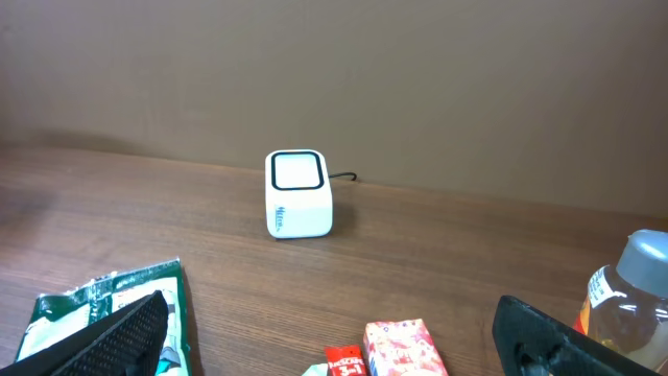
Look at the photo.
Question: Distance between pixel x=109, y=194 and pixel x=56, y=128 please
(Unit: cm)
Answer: ~36.2 centimetres

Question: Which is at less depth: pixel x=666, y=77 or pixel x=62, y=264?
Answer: Pixel x=62, y=264

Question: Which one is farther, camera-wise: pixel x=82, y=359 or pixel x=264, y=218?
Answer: Pixel x=264, y=218

